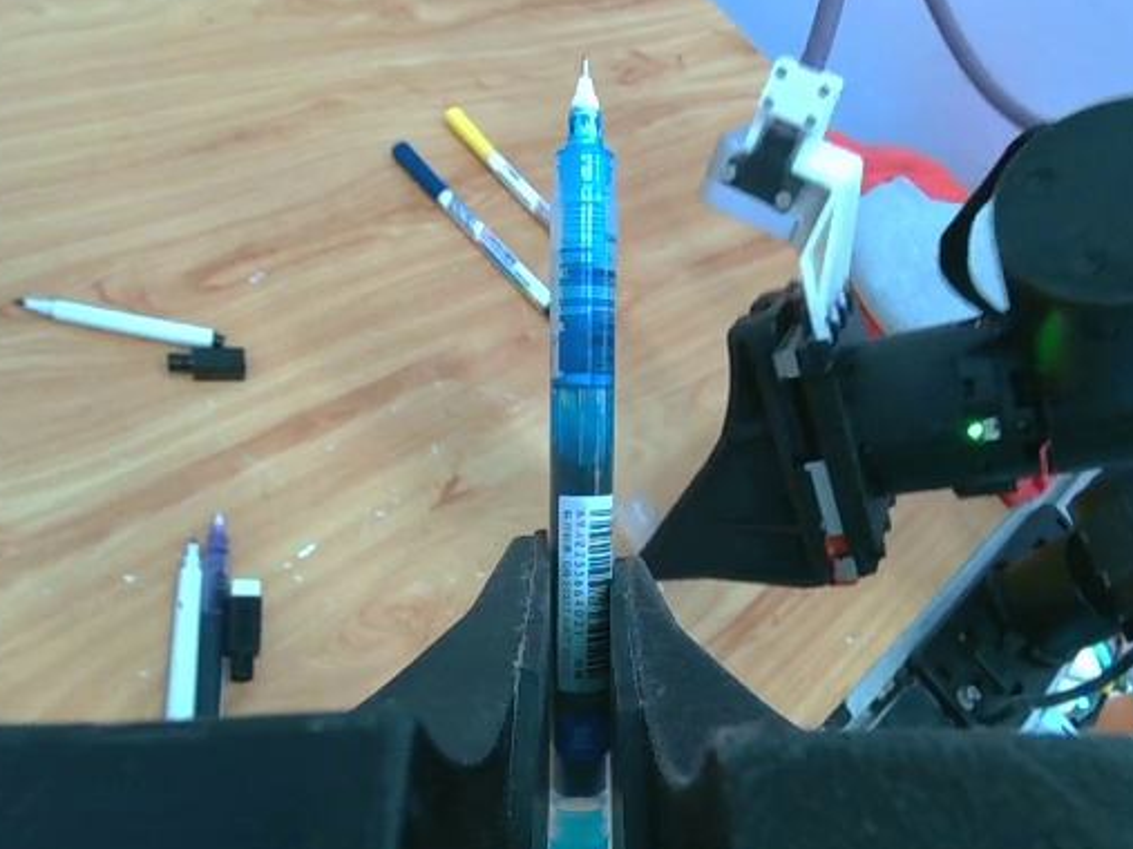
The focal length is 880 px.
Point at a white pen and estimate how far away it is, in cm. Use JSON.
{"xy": [74, 313], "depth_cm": 38.7}
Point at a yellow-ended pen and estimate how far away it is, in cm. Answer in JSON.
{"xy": [456, 119], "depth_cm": 54.7}
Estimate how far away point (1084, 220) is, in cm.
19.9
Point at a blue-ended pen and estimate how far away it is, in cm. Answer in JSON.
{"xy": [403, 153], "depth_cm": 51.5}
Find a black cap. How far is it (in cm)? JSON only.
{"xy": [208, 363], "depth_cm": 39.7}
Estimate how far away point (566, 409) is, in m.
0.13
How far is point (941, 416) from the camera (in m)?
0.28
